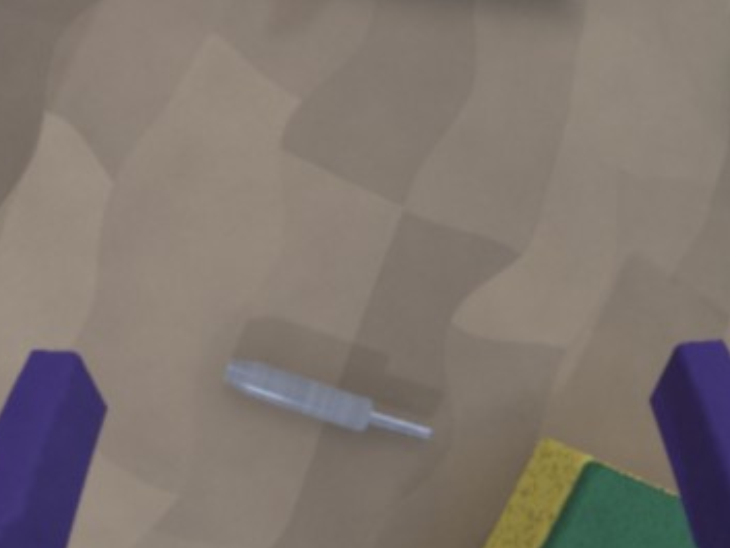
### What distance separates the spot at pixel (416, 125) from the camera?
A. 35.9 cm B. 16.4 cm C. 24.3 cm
B. 16.4 cm

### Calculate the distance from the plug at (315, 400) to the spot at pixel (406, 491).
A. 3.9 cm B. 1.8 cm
A. 3.9 cm

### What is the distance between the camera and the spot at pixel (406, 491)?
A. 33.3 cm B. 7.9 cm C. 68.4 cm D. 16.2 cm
D. 16.2 cm

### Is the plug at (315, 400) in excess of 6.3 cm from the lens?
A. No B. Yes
B. Yes

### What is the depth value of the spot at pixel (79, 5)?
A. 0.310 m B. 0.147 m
B. 0.147 m

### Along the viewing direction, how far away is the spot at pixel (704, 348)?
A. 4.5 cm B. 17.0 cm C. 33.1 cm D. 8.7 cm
D. 8.7 cm

